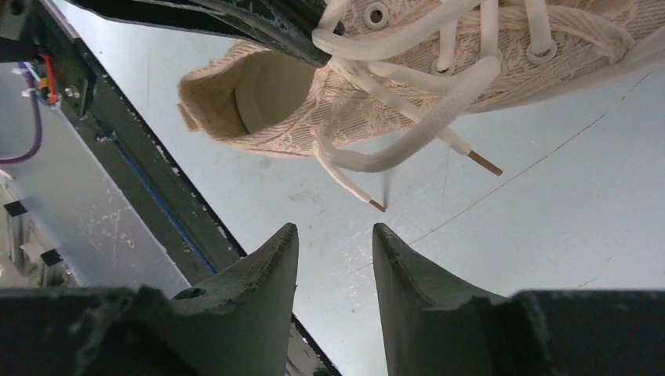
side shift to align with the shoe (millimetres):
right by 36
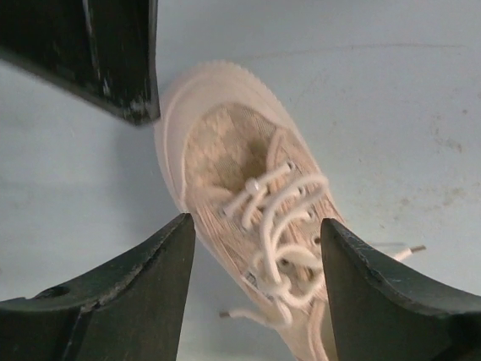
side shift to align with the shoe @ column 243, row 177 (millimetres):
left by 8
